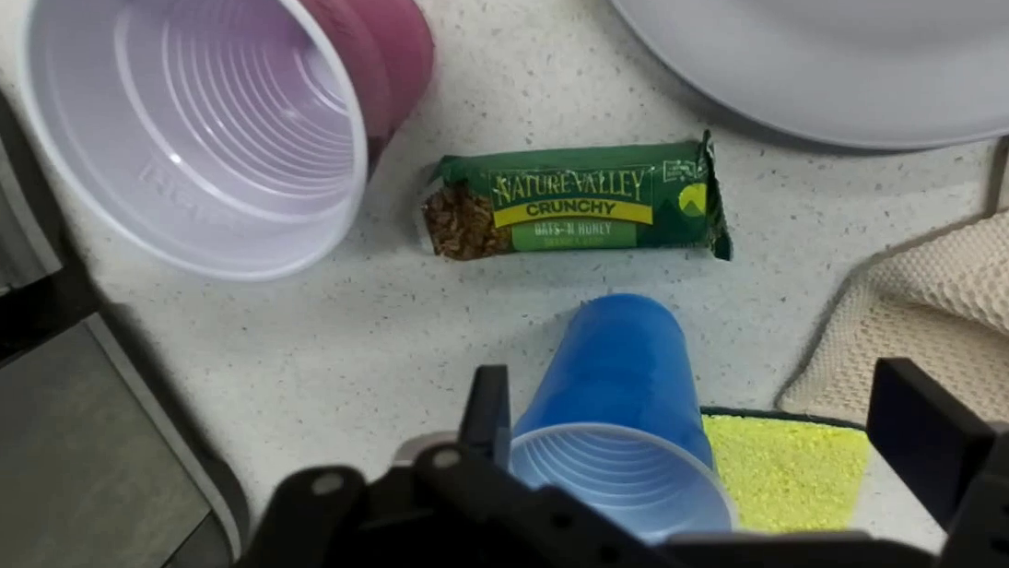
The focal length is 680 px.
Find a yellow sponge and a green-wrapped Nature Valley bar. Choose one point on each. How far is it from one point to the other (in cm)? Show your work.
Yellow sponge: pixel (788, 473), depth ≈ 34.3 cm
Green-wrapped Nature Valley bar: pixel (571, 199), depth ≈ 27.6 cm
Offset across the image ≈ 16.9 cm
Depth offset = 34.3 − 27.6 = 6.7 cm
Straight-line distance = √(offset across the image² + depth offset²) = √(16.9² + 6.7²) = 18.2 cm
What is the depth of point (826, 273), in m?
0.295
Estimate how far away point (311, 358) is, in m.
0.357
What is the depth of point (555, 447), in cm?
22.8
